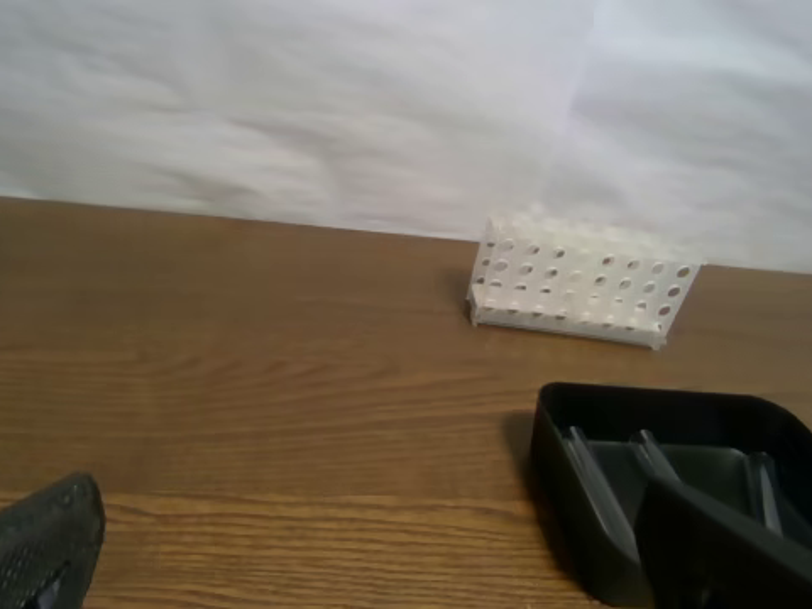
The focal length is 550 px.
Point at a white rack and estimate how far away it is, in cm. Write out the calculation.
Position in the image: (570, 278)
Edge pixels: (476, 265), (685, 295)
Size in the image = sqrt((685 - 476)^2 + (295 - 265)^2) = 211 px
True size ≈ 18.9 cm
Distance = focal length * true size / size in the image = 550 * 18.9 / 211 = 49.3 cm
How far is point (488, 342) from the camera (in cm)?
47.3
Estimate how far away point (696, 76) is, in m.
0.581
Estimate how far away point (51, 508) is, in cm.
8.2
